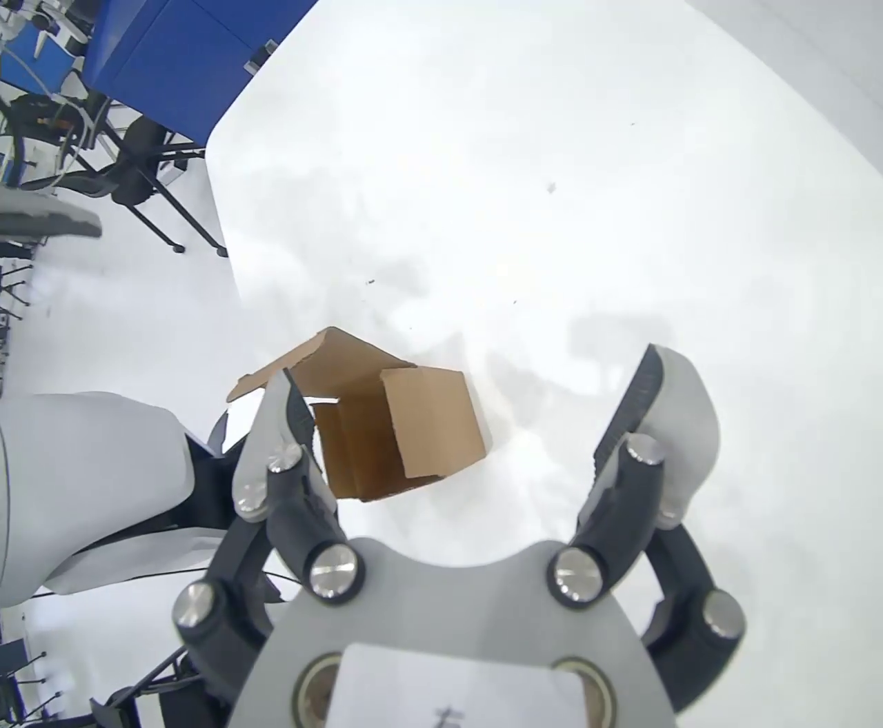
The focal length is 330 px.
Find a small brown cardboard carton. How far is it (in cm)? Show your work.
Pixel: (400, 428)
Opposite edges: (297, 346), (446, 476)
Span in pixels = sqrt((446 - 297)^2 + (476 - 346)^2) = 198 px
Physical span ≈ 12.2 cm
Depth = focal length * physical span / span in pixels = 330 * 12.2 / 198 = 20.3 cm
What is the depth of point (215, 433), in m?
1.018
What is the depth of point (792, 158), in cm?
22.0
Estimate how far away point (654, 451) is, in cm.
7.0
